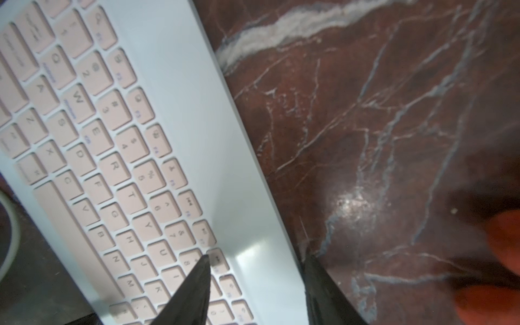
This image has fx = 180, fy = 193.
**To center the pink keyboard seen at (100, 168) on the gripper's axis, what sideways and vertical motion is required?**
left by 0.085 m, up by 0.040 m

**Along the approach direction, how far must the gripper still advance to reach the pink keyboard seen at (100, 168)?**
0.023 m

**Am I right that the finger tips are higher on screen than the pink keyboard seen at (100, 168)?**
no

